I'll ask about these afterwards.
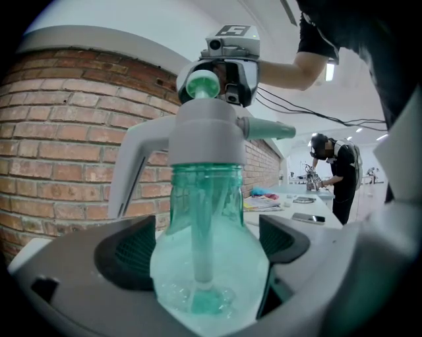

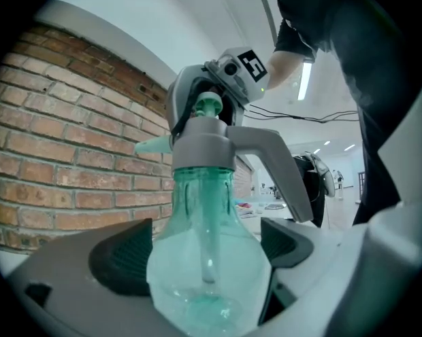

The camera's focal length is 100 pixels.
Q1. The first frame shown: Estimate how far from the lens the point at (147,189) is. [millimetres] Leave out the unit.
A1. 305

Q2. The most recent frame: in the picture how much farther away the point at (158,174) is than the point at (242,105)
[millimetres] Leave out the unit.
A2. 246

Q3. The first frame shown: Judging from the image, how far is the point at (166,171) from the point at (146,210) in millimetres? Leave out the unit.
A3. 157

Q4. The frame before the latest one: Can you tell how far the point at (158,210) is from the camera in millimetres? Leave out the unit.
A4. 323

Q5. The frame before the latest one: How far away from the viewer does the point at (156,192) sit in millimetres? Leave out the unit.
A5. 327

